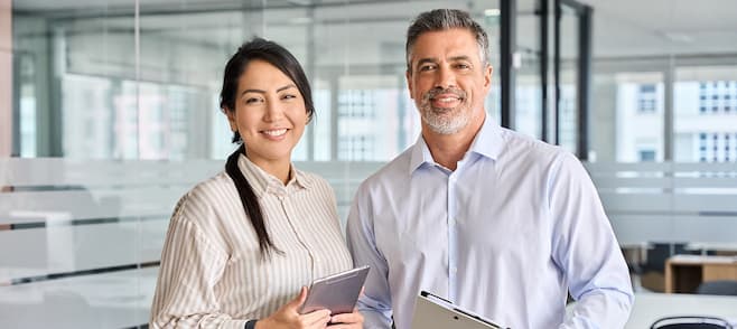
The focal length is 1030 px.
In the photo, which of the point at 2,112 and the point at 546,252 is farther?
the point at 2,112

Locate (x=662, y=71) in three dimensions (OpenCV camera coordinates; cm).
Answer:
(241, -77, 844)

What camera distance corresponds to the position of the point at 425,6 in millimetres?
6742

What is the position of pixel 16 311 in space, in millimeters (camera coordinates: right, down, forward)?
(-1201, 502, 3512)

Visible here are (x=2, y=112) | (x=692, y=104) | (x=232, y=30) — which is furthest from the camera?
(x=692, y=104)

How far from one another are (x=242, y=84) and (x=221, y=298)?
19.0 inches

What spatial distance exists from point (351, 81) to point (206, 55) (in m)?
1.56

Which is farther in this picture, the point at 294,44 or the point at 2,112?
the point at 294,44

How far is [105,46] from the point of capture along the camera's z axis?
12.9 ft

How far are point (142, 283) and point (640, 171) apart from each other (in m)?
5.53

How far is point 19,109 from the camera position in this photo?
3.50 m

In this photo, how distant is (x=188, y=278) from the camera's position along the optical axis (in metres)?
2.16

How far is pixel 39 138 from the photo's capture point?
3.59 m

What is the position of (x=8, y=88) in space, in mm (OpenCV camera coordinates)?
(-1204, -253, 3443)

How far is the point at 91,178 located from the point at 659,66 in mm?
5793

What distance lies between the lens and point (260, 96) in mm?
2320

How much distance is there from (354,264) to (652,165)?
255 inches

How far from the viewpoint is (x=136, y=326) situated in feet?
13.6

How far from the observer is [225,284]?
7.29 feet

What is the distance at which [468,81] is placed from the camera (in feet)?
7.75

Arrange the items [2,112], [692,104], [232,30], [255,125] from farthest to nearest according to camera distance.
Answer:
1. [692,104]
2. [232,30]
3. [2,112]
4. [255,125]

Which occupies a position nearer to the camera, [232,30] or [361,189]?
[361,189]

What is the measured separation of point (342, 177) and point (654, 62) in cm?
370
